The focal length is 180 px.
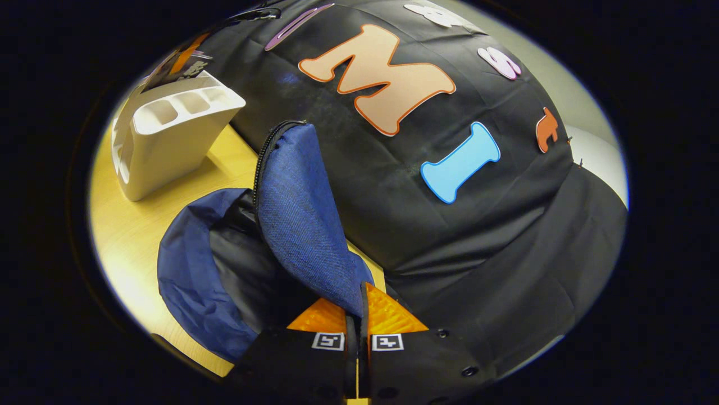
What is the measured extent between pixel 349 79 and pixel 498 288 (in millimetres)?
1019

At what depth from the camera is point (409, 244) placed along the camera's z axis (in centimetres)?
61.6

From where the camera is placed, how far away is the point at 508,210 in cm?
54.6

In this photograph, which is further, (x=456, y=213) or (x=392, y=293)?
(x=392, y=293)

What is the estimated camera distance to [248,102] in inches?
16.14

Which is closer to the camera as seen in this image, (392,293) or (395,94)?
(395,94)

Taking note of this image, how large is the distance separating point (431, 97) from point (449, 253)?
2.045ft

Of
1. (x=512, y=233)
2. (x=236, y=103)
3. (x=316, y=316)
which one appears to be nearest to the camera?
(x=316, y=316)

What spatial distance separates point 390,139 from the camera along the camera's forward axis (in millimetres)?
452

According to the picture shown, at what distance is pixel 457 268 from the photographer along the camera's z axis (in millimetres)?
656

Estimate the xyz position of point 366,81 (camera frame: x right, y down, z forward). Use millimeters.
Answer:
(16, -380, 368)

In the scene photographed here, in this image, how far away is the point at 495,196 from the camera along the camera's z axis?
0.52m

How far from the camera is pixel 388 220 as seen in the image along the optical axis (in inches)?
22.55

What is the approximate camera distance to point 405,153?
47.2 centimetres

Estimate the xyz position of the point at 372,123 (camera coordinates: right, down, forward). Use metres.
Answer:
(0.032, -0.253, 0.431)

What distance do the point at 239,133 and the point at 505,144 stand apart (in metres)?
0.94

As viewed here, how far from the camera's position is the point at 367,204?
0.55 meters

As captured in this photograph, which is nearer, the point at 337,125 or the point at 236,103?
the point at 236,103

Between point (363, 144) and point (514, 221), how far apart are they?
0.72 metres

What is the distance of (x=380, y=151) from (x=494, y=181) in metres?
0.42

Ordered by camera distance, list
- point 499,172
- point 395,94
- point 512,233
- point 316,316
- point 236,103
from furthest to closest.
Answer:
point 512,233 → point 499,172 → point 395,94 → point 236,103 → point 316,316

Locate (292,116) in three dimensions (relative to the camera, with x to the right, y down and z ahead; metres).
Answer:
(-0.196, -0.299, 0.432)

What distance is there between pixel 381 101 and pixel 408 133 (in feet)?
0.41
